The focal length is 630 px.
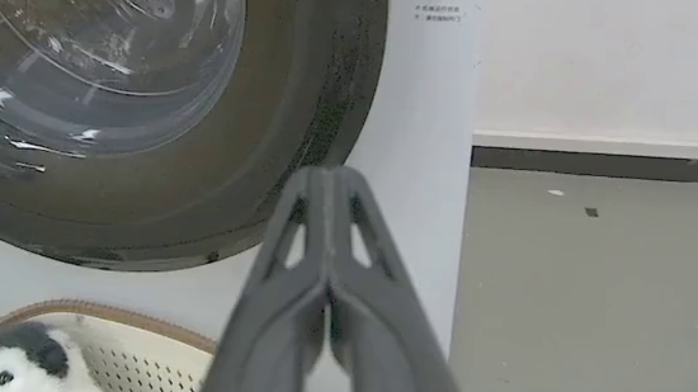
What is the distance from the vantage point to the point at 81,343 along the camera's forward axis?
0.634 metres

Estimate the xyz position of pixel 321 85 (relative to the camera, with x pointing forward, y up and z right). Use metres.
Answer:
(0.399, 0.072, -0.018)

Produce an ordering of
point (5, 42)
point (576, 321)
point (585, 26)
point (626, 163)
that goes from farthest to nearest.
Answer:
point (626, 163) > point (585, 26) > point (576, 321) > point (5, 42)

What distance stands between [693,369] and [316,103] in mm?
596

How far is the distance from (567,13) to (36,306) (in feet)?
2.584

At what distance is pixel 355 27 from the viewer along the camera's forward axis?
368 millimetres

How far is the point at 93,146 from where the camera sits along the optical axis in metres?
0.529

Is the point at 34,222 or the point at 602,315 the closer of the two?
the point at 34,222

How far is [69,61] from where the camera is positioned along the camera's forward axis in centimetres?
51.9

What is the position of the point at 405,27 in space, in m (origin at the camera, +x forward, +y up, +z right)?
(0.410, 0.113, 0.038)

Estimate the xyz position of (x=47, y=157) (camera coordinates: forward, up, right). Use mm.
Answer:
(513, 32, -255)

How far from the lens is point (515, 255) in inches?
35.72

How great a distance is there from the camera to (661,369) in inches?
29.30

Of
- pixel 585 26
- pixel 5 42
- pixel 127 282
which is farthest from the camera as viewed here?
pixel 585 26

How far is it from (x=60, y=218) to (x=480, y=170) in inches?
28.97

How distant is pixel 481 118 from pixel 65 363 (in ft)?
2.348

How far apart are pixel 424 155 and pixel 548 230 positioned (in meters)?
0.549

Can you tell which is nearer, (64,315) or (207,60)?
(207,60)

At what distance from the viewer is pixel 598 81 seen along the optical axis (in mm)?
957

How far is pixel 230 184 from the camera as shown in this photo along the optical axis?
0.469 m

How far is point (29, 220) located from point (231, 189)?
0.196 metres

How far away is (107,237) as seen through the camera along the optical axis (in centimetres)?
52.0

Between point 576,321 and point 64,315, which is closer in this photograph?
point 64,315
